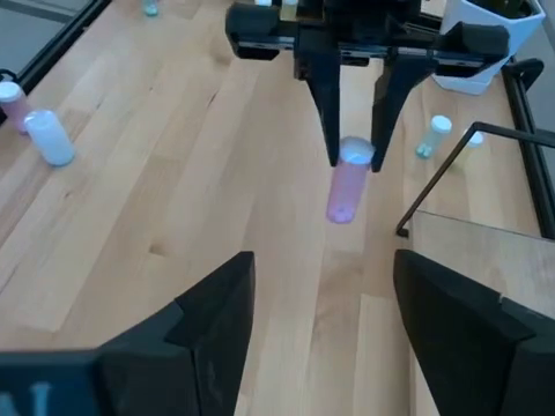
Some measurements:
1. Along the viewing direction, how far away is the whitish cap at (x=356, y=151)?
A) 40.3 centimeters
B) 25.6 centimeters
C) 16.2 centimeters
B
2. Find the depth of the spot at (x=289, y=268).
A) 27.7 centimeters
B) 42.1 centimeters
B
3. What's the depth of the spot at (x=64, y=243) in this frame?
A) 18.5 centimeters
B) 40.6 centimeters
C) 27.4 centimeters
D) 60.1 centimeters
B
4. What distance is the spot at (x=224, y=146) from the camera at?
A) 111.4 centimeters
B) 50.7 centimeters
B
